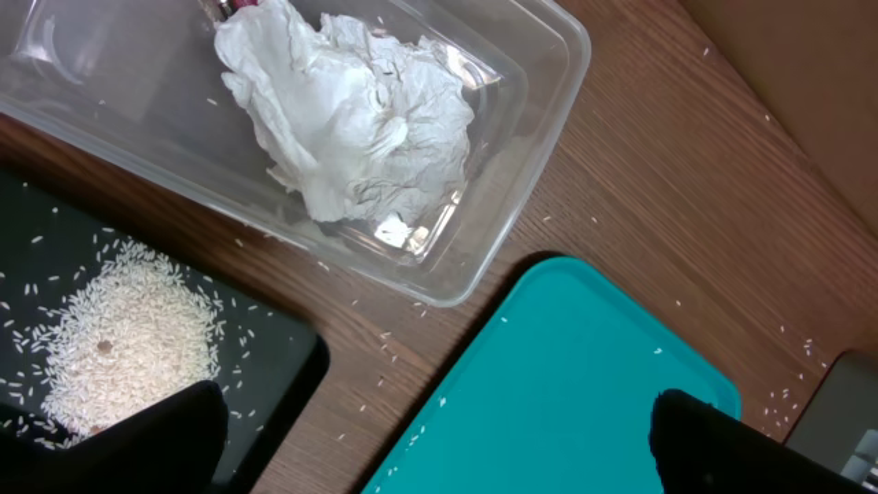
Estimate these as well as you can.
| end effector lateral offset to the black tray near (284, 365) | left: 0.121 m |
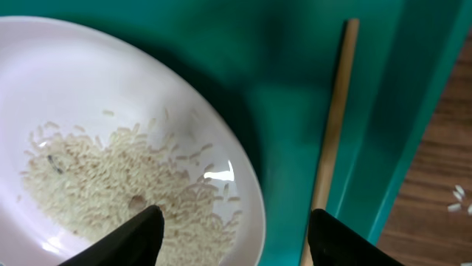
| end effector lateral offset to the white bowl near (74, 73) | left: 0.075 m |
